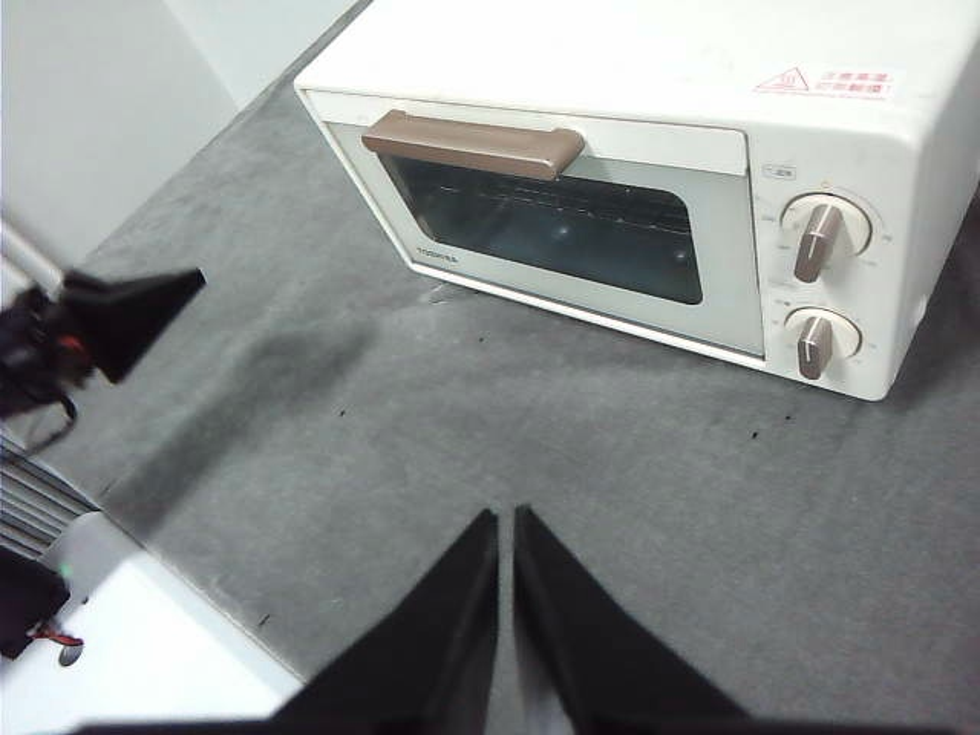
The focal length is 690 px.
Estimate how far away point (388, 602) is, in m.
0.432
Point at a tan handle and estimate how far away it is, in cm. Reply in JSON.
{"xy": [536, 153], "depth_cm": 33.1}
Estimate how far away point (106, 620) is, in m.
0.492
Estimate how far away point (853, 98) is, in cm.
25.8
